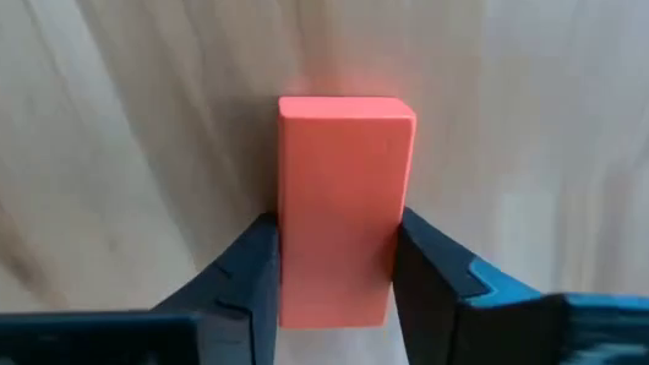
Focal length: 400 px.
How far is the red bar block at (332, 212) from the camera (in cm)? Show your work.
Actual size ≈ 2.8 cm
Opposite edges: (279, 212), (401, 212)
Apparent size = 401 - 279 = 122 px
Distance = focal length · actual size / apparent size = 400 · 2.8 / 122 = 9.2 cm
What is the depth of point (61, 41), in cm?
9.2
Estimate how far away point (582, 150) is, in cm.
10.6
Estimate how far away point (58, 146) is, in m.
0.104
